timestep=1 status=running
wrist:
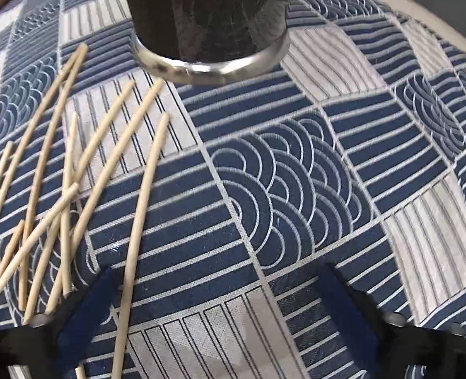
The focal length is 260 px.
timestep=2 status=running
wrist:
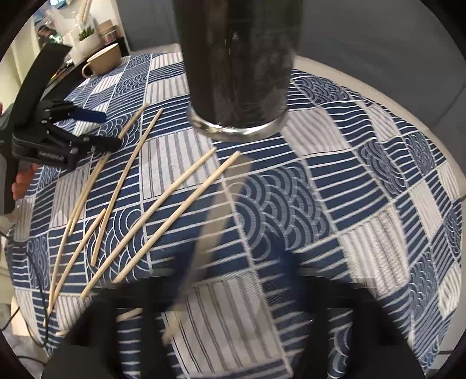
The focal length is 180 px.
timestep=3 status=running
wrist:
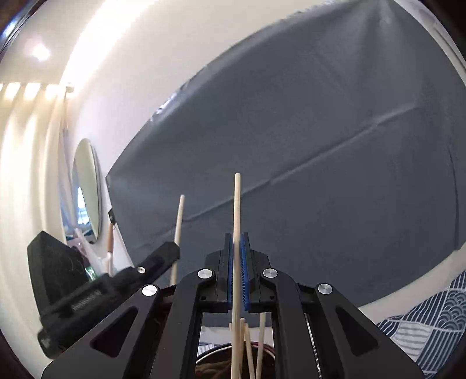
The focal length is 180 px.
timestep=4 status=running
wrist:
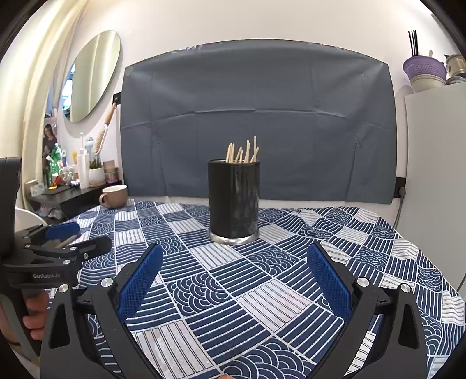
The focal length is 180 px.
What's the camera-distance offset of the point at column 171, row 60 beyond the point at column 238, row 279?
approximately 11.1 inches
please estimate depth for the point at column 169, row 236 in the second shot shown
approximately 5.0 inches
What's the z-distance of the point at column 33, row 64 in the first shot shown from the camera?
approximately 5.8 inches
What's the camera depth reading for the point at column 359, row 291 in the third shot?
approximately 9.3 inches
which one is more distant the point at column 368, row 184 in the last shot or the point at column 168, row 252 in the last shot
the point at column 368, row 184 in the last shot
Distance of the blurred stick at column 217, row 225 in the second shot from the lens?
approximately 5.1 inches
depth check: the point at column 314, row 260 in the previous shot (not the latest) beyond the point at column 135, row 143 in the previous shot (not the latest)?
no
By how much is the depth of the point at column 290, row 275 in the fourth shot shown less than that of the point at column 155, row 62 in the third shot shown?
6.1 inches
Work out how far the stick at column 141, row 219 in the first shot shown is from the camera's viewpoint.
approximately 4.4 inches
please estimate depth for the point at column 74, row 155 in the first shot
approximately 4.8 inches
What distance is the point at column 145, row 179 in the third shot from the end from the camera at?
approximately 5.9 inches
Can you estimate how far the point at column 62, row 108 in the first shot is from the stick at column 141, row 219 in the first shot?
approximately 3.8 inches
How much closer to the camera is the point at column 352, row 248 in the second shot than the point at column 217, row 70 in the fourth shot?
16.0 inches
